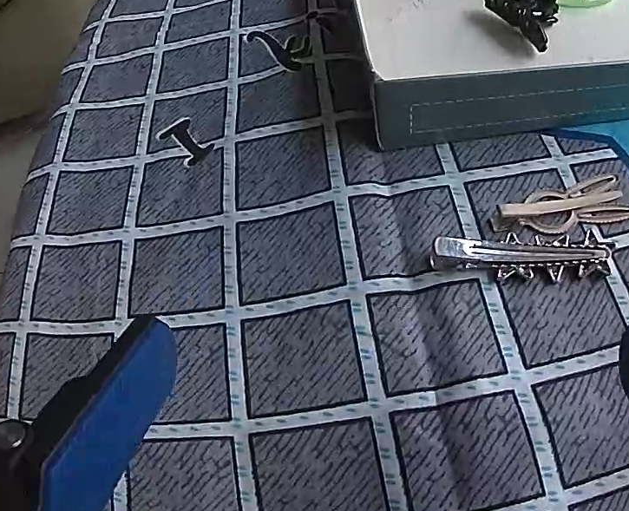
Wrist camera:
Input: I need to know if the surface at (358, 461) is closer than 40cm to the camera.
Output: yep
Input: Estimate the camera's range to the surface at (567, 59). (in centimeters)
Output: 21.2
Input: What is the depth value of the surface at (25, 105)? (in centimeters)
Output: 94.3
